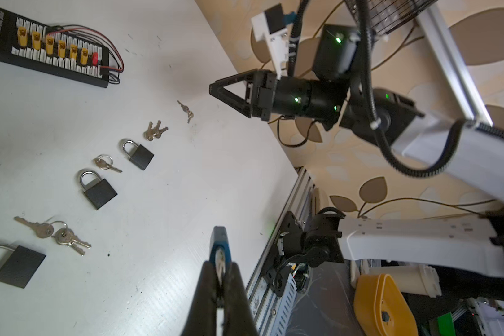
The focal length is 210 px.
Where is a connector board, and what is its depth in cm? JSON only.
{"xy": [14, 36], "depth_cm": 27.5}
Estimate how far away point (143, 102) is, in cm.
39.0
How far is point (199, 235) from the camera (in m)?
0.376
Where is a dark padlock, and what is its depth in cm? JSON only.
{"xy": [101, 193], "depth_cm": 28.6}
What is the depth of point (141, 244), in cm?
30.8
